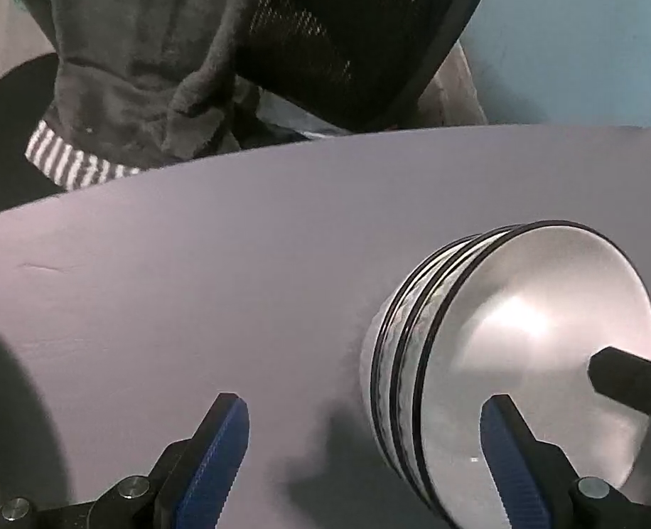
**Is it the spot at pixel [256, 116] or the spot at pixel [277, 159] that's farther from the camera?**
Of the spot at pixel [256, 116] and the spot at pixel [277, 159], the more remote from the camera is the spot at pixel [256, 116].

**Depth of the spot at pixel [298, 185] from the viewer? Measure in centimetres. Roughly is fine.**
The z-distance from the camera to the spot at pixel [298, 185] is 19 cm.

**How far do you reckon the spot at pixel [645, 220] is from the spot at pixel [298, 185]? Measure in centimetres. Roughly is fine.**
In the real scene, the spot at pixel [645, 220] and the spot at pixel [298, 185] are separated by 23 cm, point to point.

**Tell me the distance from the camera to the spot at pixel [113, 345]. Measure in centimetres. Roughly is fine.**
The spot at pixel [113, 345] lies at roughly 17 cm from the camera.

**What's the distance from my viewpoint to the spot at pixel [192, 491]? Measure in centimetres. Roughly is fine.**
Along the camera's viewing axis, the spot at pixel [192, 491] is 7 cm out.

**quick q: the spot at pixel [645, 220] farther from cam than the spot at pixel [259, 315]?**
Yes.

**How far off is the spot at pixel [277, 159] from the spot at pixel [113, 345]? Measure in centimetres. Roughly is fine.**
The vector from the spot at pixel [113, 345] to the spot at pixel [277, 159] has a length of 11 cm.

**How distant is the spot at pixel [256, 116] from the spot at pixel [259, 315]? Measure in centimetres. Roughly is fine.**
distance from the spot at pixel [259, 315] to the spot at pixel [256, 116] is roughly 29 cm

